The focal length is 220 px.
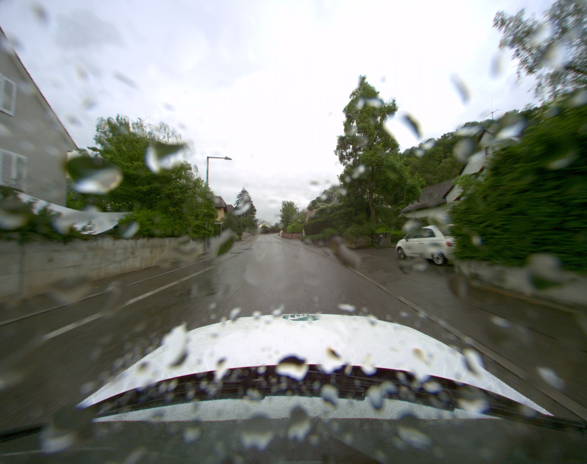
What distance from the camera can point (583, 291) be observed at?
3.60m

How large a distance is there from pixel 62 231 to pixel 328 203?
29973 millimetres

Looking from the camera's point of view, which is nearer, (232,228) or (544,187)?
(544,187)

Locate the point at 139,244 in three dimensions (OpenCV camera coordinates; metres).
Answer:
(-7.00, 0.60, 9.70)

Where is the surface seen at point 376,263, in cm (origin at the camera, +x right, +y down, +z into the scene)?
(334, 136, 929)

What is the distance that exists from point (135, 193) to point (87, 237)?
15.1 ft

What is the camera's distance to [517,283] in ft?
15.5

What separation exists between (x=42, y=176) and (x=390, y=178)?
20.2 meters

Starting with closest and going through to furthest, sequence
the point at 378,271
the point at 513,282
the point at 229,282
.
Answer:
the point at 513,282, the point at 229,282, the point at 378,271

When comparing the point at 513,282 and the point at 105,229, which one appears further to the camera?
the point at 105,229

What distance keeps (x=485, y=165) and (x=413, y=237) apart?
4.45m

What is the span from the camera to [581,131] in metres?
3.28

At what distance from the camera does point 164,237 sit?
37.5ft

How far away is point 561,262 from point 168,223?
14.2m

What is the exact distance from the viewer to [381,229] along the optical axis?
19251mm

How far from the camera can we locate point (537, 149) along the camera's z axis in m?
3.69

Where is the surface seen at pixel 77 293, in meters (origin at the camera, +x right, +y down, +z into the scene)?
(-6.29, 1.77, 6.27)

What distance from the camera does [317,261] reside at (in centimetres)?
1119

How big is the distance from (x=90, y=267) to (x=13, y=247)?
2191 mm

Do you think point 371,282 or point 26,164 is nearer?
point 371,282

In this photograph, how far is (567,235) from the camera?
12.4 ft

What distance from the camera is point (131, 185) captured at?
1074 centimetres

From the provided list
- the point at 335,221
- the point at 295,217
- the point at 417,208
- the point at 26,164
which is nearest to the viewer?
the point at 26,164
